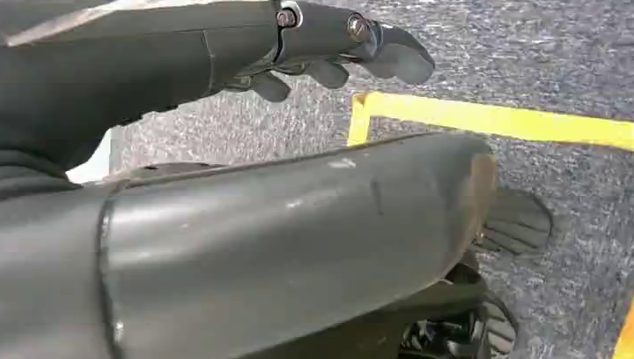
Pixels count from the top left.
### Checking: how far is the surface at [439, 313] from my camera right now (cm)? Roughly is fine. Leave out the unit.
22

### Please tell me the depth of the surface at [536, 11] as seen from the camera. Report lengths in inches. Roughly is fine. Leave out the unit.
21

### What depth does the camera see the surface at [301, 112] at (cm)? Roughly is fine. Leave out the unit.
79

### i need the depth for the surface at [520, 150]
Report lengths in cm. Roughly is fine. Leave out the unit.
54

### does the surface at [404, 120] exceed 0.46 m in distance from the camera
Yes

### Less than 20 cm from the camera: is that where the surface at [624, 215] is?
No

